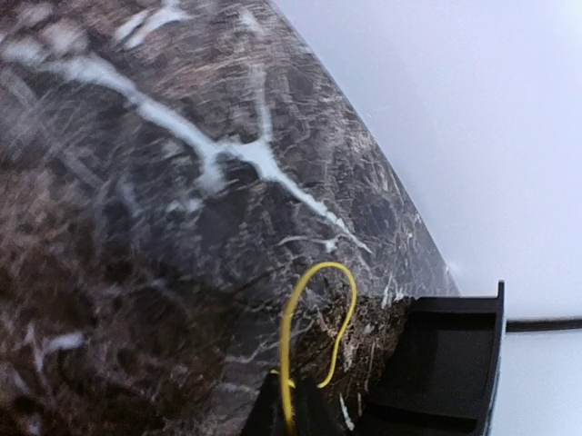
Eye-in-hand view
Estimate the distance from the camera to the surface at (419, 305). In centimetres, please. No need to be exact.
About 24 centimeters from the camera.
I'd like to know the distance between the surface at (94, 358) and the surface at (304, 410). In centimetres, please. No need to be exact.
Approximately 6 centimeters.
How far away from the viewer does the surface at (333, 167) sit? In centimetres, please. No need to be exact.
Roughly 16 centimeters.
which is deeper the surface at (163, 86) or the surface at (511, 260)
The surface at (511, 260), I'd say.
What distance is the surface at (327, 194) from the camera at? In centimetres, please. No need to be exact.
It's 16 centimeters away.
